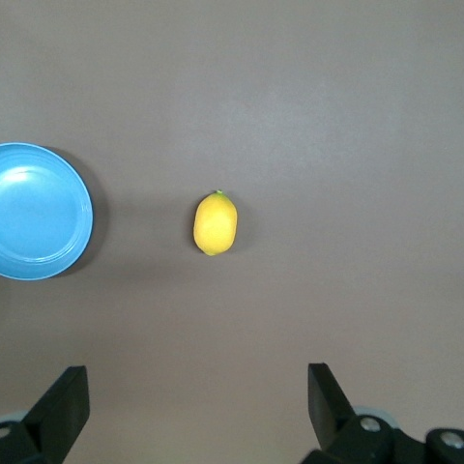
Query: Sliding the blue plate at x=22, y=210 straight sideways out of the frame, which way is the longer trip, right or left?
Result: Right
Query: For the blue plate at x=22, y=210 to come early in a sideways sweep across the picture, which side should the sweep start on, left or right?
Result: Left
